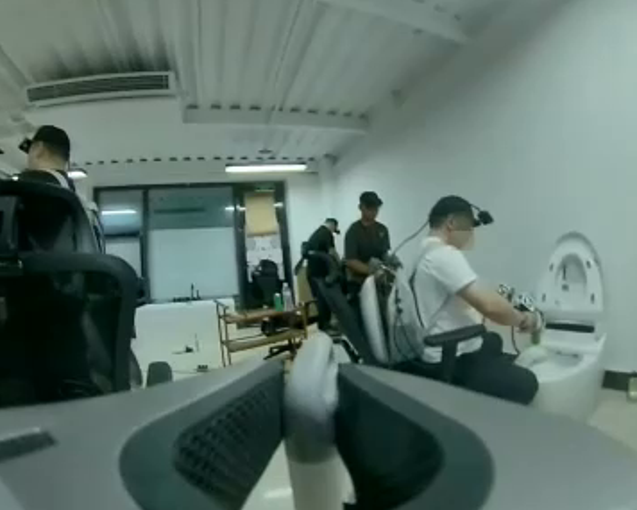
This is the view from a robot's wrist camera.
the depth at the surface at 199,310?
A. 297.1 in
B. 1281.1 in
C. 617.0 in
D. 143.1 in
D.

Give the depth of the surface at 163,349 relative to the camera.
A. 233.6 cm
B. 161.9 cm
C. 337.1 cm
C.

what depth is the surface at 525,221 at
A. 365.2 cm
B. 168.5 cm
B.

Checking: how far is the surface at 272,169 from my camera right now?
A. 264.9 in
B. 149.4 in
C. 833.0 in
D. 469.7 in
B.

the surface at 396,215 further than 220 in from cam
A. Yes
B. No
B.

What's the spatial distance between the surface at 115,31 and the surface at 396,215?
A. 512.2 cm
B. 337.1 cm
B.

